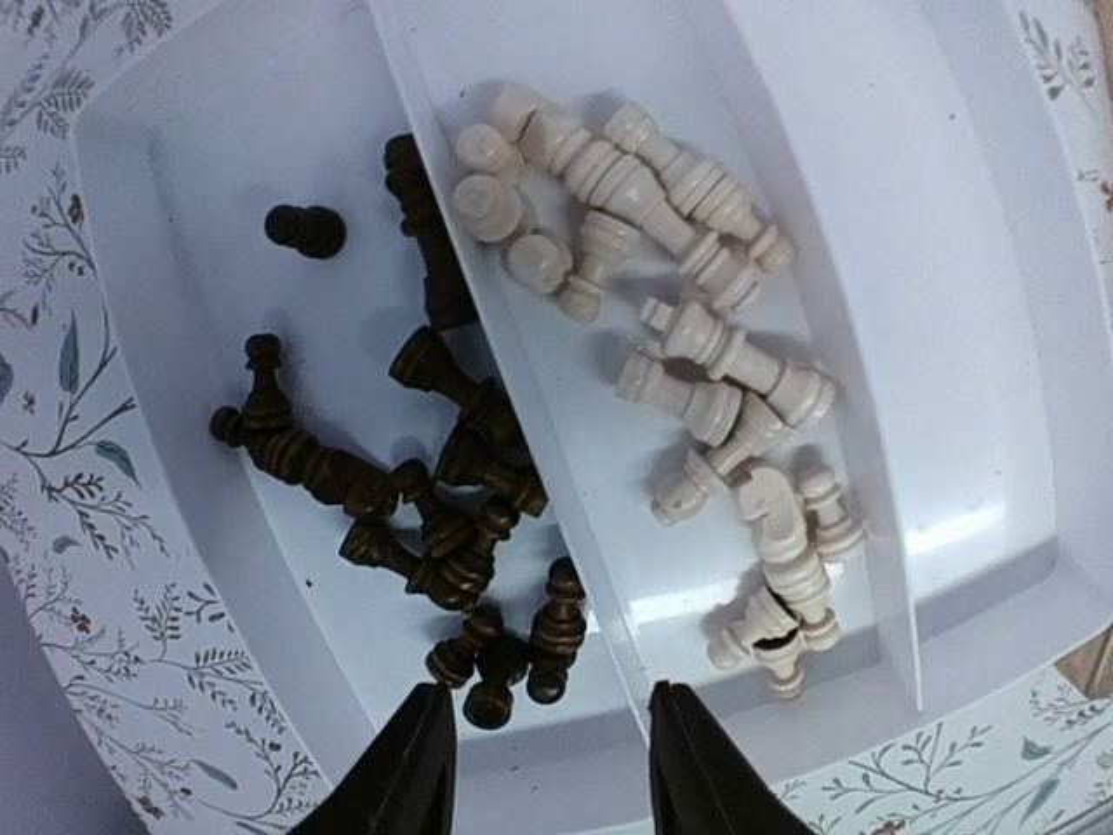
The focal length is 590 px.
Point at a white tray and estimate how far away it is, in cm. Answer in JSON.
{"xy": [948, 303], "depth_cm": 14.8}
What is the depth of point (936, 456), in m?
0.156
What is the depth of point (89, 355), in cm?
17.9
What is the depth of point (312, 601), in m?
0.182
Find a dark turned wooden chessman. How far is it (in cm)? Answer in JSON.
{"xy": [559, 634], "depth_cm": 16.1}
